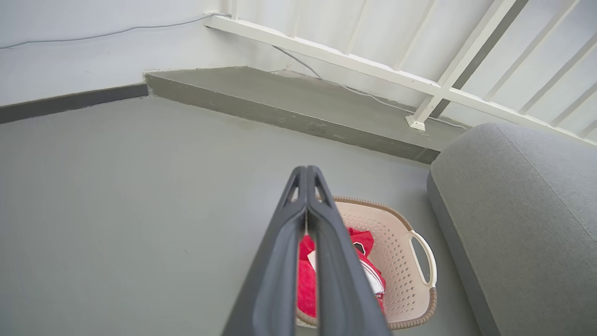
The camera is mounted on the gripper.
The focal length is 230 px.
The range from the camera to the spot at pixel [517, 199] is 434 millimetres.
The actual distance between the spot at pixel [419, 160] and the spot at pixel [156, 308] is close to 928 millimetres.
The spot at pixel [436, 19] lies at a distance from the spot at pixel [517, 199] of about 773 millimetres.
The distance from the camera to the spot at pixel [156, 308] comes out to 388 millimetres.
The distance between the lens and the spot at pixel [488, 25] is 680 millimetres.
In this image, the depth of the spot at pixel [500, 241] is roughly 441 millimetres.
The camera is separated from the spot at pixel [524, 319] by 364 millimetres.
